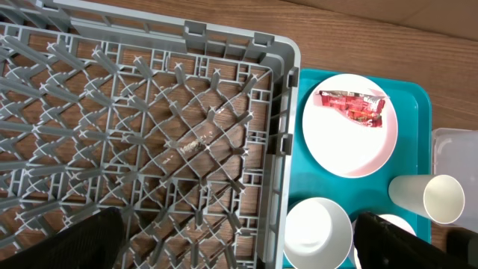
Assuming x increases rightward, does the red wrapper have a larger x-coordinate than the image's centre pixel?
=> yes
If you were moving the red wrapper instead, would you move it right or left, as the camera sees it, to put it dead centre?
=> left
